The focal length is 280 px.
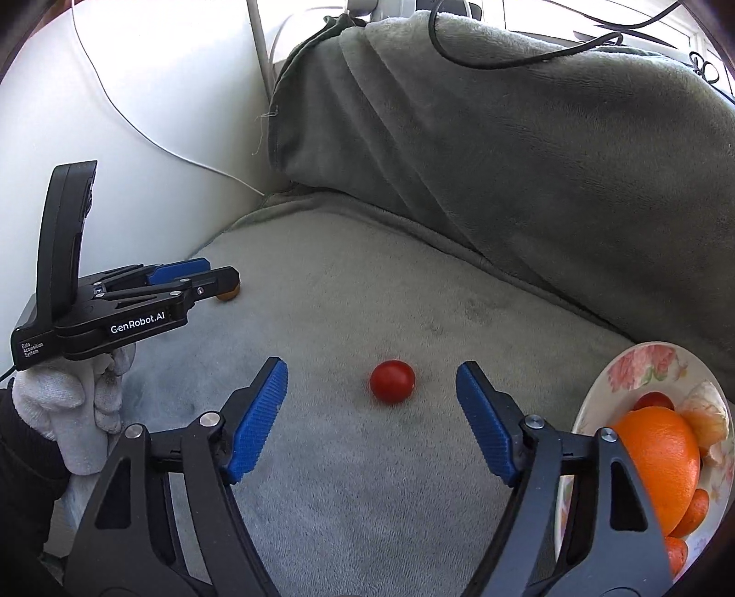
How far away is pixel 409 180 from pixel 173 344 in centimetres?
25.0

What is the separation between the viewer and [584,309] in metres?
0.173

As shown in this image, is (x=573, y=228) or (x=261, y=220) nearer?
(x=573, y=228)

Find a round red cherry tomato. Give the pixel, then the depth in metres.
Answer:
(392, 381), 0.146 metres

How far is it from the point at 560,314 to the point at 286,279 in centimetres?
22.5

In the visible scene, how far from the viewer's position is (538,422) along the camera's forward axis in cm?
6.4

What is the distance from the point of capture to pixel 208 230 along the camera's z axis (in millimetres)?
308

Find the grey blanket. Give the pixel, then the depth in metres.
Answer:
(414,294), 0.210 metres

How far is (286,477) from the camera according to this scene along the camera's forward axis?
0.416 feet

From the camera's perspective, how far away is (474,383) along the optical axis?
0.088 metres

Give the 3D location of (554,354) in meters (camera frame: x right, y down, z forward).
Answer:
(0.123, 0.043, 0.156)

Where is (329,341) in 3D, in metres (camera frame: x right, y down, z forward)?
(-0.027, 0.035, 0.190)

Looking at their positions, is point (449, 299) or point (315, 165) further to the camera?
point (315, 165)

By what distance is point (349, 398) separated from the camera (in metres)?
0.159

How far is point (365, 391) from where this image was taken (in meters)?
0.161

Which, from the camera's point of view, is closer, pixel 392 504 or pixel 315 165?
pixel 392 504

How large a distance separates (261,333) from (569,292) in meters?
0.235

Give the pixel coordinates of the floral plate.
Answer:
(643,368)

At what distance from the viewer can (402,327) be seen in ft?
0.624

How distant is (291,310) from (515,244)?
180 millimetres
